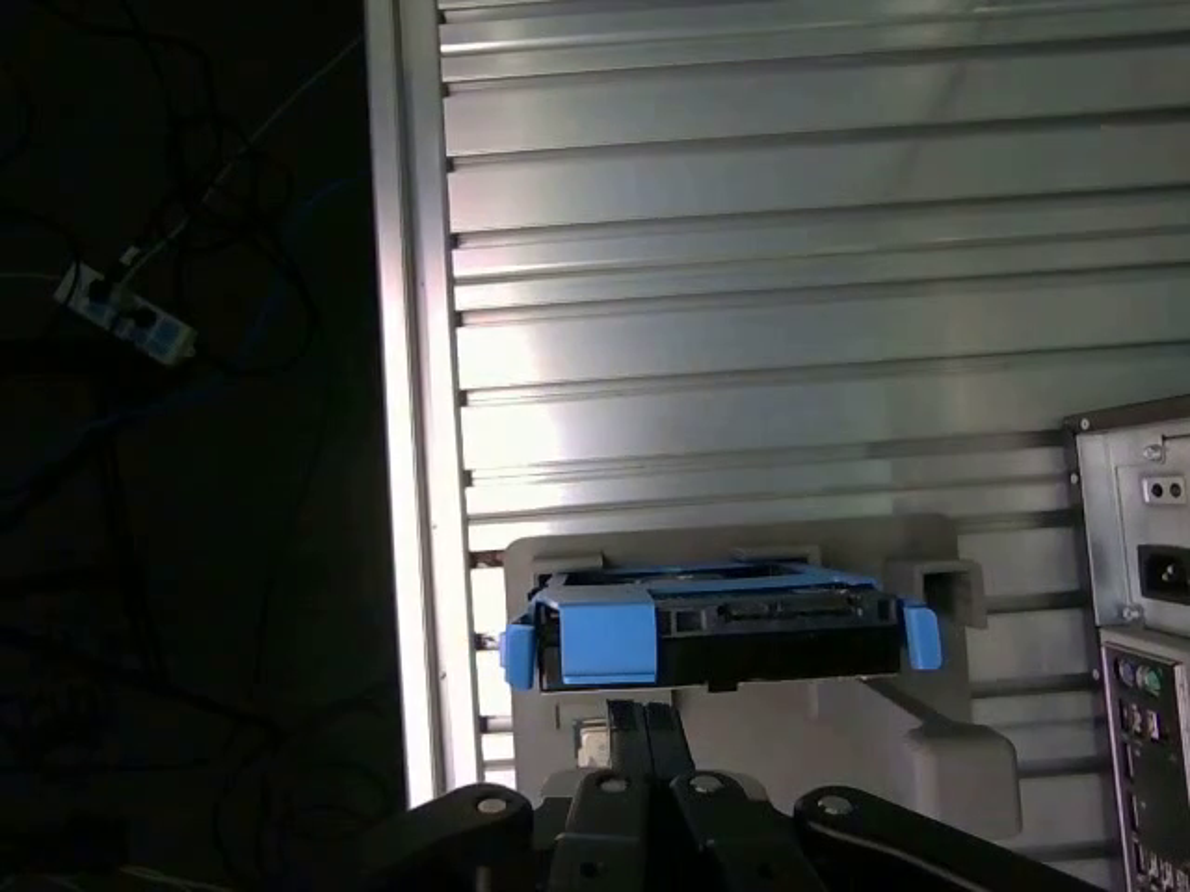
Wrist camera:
Were the photo reflected across its horizontal midline, where would the white power strip end up, right or left?
Answer:
left
Suppose the white power strip gets flicked horizontally so it crosses the whole picture before leaving. Does it go left or right?
Answer:
right
